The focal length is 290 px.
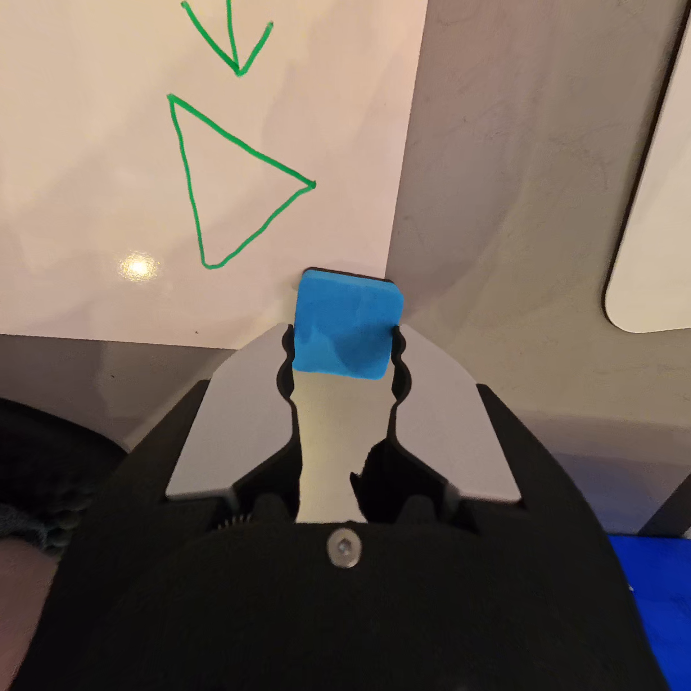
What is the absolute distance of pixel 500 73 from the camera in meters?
0.121

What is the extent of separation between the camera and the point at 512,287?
161 millimetres

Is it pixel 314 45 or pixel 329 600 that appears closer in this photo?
pixel 329 600

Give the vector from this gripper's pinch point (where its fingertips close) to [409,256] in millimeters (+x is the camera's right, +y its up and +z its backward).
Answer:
(34, 38, -7)

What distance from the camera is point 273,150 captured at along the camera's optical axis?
12.8 cm

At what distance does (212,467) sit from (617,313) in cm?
21.9

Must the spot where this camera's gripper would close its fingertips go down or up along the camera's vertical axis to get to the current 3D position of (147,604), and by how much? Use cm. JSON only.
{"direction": "down", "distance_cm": 4.6}

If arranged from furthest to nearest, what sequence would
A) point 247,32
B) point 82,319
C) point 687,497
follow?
point 687,497, point 82,319, point 247,32

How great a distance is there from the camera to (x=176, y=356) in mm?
168

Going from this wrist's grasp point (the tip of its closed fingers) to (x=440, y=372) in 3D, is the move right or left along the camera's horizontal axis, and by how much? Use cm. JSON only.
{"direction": "right", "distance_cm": 3.3}

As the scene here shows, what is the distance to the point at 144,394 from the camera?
0.584ft

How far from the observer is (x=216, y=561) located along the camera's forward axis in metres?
0.047

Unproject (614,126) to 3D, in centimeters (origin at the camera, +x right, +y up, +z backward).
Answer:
(12.1, 9.9, -13.1)

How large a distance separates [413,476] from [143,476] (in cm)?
6.1

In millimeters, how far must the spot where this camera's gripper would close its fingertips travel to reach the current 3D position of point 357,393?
58

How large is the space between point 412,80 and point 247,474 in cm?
15.7

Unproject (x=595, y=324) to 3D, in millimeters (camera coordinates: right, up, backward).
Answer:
(149, 12, -174)

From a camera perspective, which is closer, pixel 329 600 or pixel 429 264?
pixel 329 600

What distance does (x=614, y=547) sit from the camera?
252 mm

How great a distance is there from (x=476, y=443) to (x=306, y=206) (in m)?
0.123

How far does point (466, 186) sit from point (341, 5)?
84 millimetres

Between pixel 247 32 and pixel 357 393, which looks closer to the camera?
pixel 247 32

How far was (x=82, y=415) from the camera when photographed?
0.599ft

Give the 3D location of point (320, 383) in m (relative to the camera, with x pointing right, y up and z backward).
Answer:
(-0.015, -0.024, -0.182)

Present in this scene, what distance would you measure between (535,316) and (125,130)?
0.728ft

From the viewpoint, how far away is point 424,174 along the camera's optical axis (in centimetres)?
13.5

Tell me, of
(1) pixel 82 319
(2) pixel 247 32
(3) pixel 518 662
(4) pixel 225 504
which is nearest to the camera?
(3) pixel 518 662
